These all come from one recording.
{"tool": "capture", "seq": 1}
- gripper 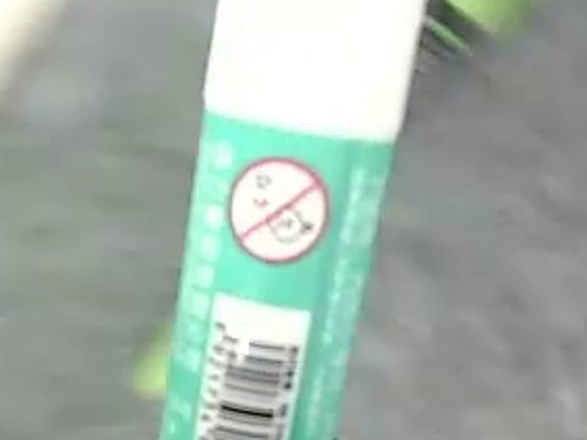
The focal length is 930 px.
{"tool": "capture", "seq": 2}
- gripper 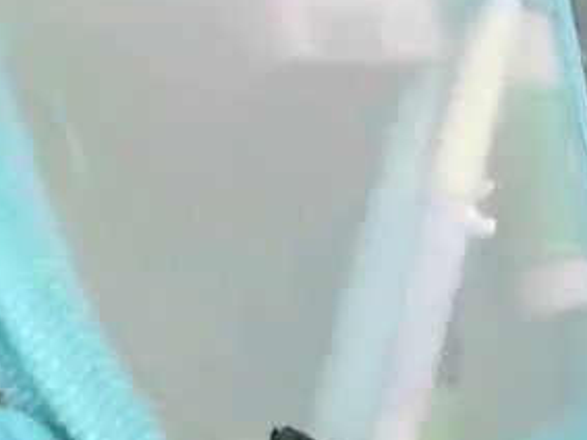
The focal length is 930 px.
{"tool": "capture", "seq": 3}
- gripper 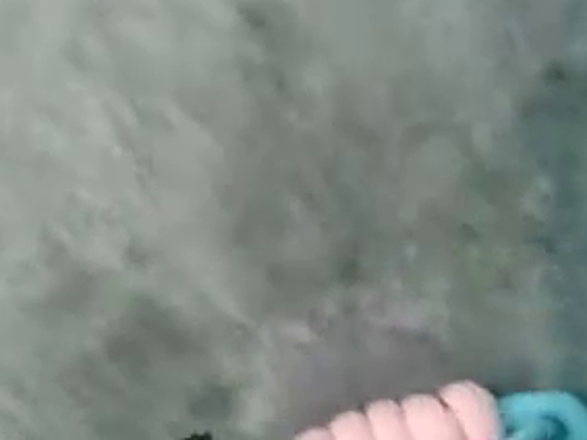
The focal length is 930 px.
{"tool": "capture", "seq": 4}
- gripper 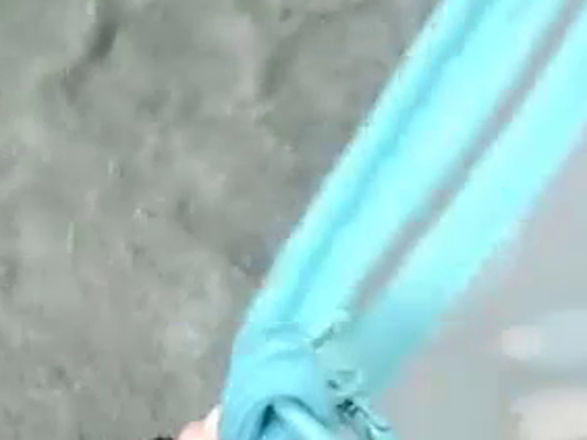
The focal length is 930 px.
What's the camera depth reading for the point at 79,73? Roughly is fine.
The camera is 24 centimeters from the point at 79,73.
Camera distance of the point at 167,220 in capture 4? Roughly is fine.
The depth is 25 centimeters.
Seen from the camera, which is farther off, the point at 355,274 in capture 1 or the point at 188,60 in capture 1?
The point at 188,60 in capture 1 is the farther one.
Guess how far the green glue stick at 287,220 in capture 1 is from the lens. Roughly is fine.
10 centimeters, roughly.
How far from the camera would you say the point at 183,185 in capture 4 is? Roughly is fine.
Maybe 25 centimeters.
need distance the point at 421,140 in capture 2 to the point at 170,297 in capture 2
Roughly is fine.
Around 8 centimeters, point to point.
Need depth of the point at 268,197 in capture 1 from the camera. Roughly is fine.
It's about 10 centimeters away.
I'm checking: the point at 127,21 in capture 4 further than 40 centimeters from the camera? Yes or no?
No.
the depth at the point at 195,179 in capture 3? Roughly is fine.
It's roughly 16 centimeters from the lens.
